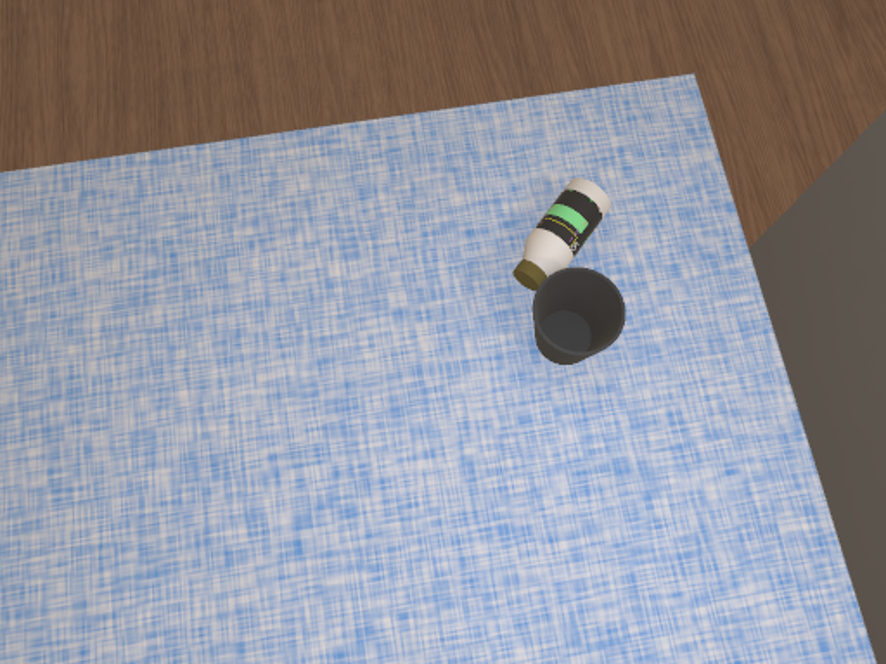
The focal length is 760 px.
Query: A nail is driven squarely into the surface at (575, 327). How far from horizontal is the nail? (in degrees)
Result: 89°
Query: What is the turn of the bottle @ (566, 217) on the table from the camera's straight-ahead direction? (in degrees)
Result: 35°
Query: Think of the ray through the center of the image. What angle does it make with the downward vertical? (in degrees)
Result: 17°
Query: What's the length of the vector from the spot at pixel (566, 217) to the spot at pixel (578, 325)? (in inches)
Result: 4 in
